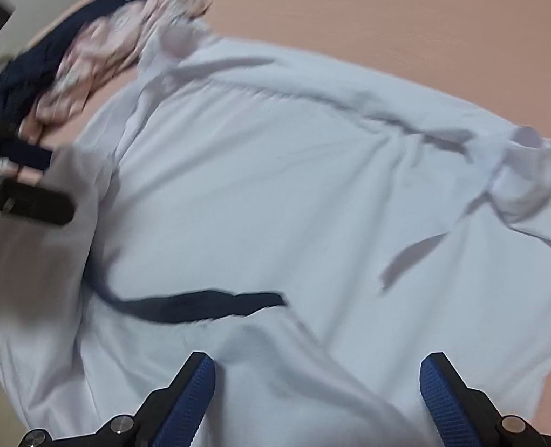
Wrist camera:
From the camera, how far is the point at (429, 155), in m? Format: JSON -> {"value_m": 0.163}
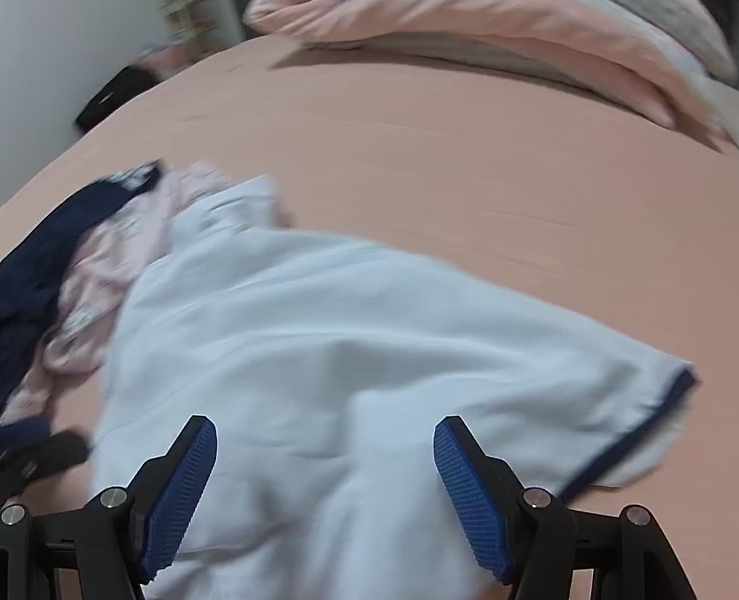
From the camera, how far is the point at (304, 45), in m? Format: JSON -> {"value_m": 0.805}
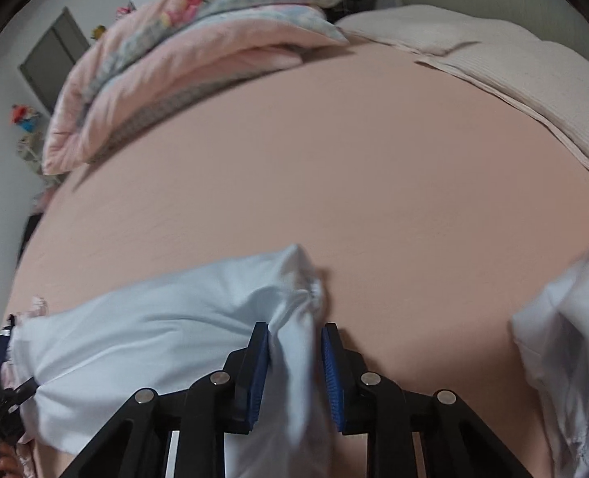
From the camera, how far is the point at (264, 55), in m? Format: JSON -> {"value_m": 0.426}
